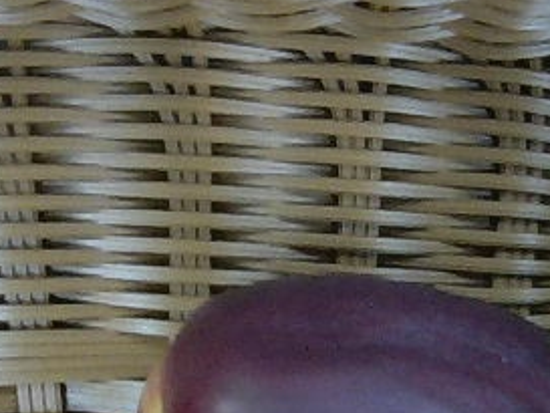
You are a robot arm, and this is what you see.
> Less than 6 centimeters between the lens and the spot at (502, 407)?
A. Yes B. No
B. No
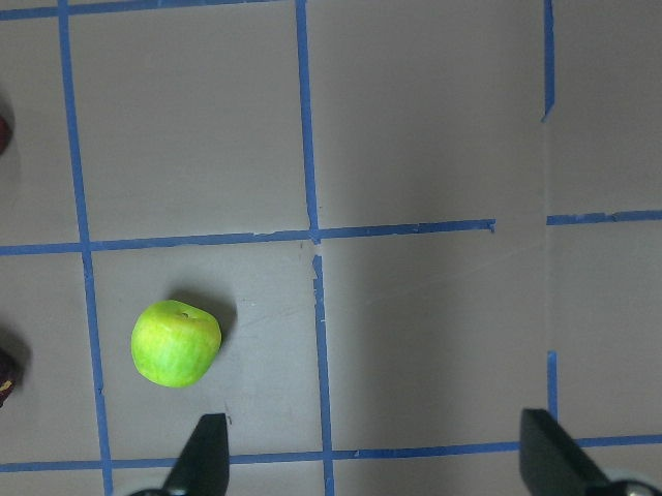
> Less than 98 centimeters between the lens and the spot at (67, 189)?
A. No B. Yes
B. Yes
